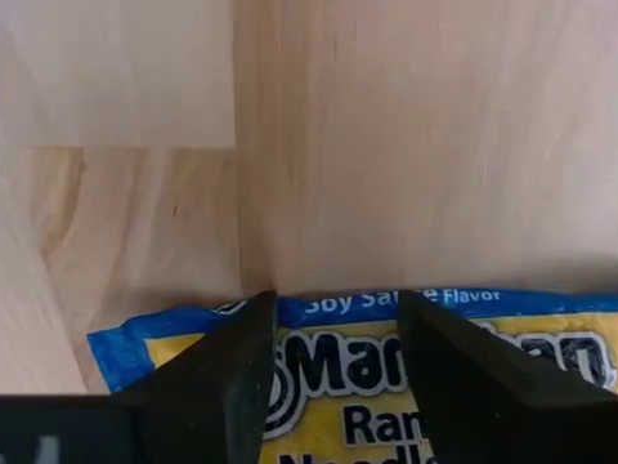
The distance from the camera to the packet located at 547,325 is 9.8 cm.
In the left-right direction, the packet located at 547,325 is displaced from the claw by 4.7 cm to the right.
